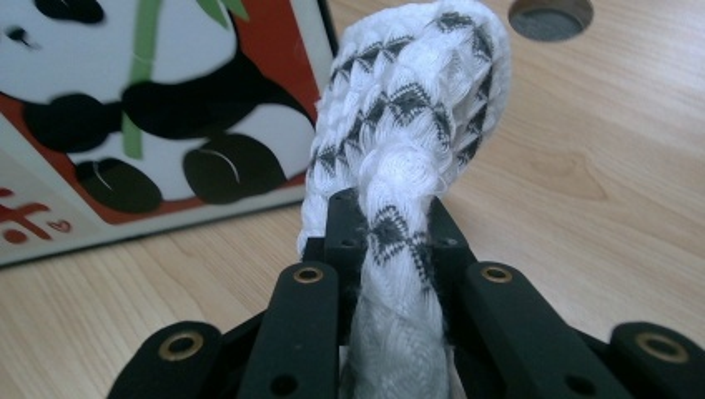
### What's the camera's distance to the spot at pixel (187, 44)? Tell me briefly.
Roughly 141 mm from the viewpoint.

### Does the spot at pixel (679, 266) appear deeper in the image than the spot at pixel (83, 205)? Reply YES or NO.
NO

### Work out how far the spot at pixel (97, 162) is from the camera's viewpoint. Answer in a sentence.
It's 179 mm away.

